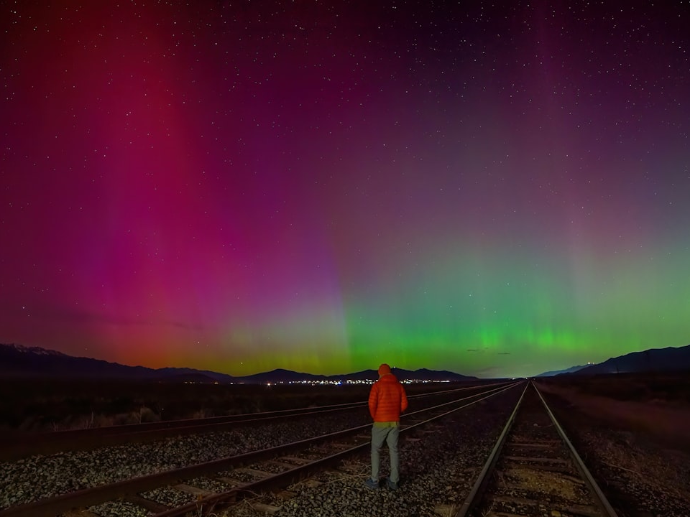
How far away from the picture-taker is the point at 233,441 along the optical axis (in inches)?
476

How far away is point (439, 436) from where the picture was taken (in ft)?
45.4

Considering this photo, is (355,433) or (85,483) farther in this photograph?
(355,433)

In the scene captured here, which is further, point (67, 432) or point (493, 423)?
point (493, 423)

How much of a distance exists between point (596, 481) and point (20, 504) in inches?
376

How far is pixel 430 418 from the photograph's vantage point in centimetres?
1737

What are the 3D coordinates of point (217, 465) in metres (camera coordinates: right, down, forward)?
(-2.37, 3.87, 8.45)

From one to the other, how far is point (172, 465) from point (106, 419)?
814cm

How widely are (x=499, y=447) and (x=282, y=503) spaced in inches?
256

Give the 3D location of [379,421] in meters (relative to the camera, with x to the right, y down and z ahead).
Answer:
(0.57, 2.70, 7.53)

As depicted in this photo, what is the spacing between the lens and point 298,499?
22.7ft

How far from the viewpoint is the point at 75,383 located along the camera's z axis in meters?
45.6

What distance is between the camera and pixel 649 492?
8.18 meters

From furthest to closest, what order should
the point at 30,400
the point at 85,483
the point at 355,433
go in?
the point at 30,400 → the point at 355,433 → the point at 85,483

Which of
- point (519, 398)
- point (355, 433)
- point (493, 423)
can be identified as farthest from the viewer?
point (519, 398)

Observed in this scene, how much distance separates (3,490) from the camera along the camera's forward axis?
704cm

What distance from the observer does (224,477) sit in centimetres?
802

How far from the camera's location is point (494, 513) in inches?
252

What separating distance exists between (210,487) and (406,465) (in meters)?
4.07

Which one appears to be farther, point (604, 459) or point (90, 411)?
point (90, 411)

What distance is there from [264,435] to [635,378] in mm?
82331

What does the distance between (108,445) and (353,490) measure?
657 cm

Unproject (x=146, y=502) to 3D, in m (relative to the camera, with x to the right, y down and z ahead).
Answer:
(-2.85, 3.53, 6.52)
